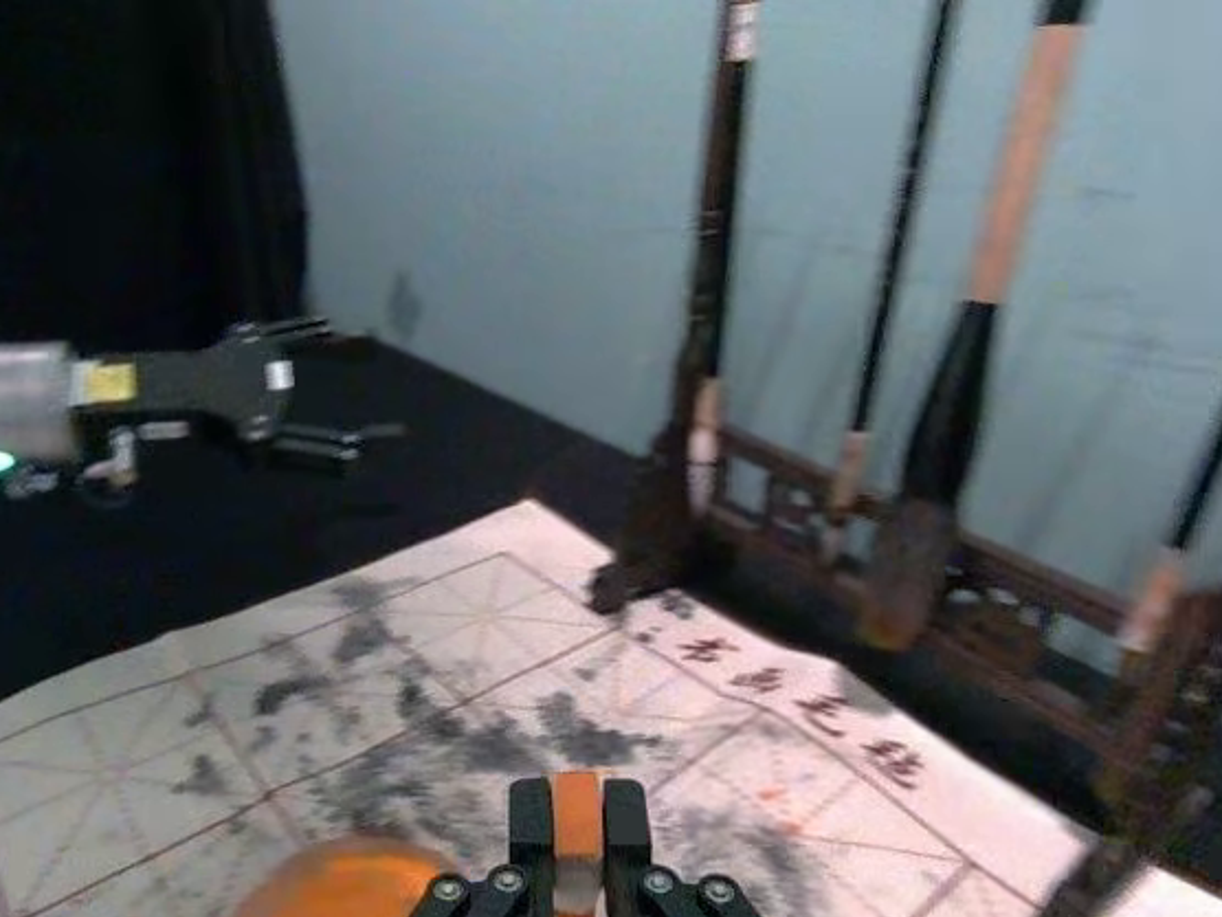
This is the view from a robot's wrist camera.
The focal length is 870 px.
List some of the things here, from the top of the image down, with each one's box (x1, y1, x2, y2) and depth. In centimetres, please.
- calligraphy brush: [859, 0, 1090, 651], 32.9 cm
- calligraphy brush: [679, 0, 758, 517], 37.8 cm

